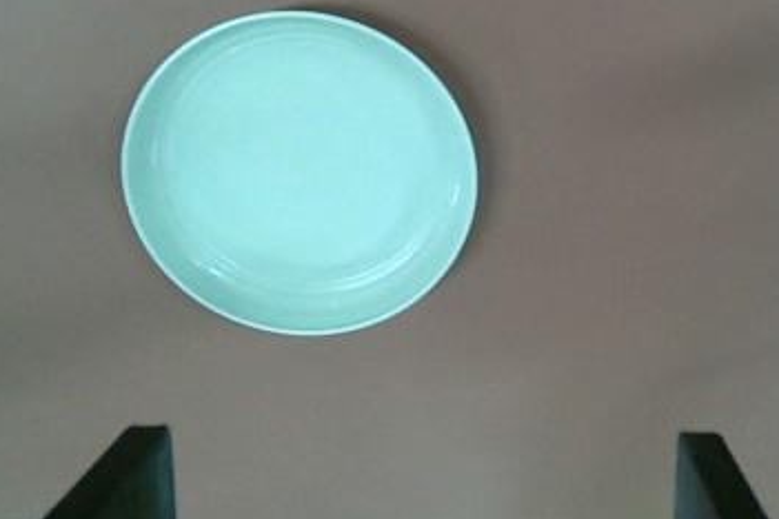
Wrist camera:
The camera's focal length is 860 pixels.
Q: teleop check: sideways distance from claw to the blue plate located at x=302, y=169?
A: 0.094 meters left
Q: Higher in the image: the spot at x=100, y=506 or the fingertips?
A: the fingertips
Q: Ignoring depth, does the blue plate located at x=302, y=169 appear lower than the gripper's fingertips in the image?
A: no
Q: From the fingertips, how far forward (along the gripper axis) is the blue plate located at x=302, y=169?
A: 0.340 meters
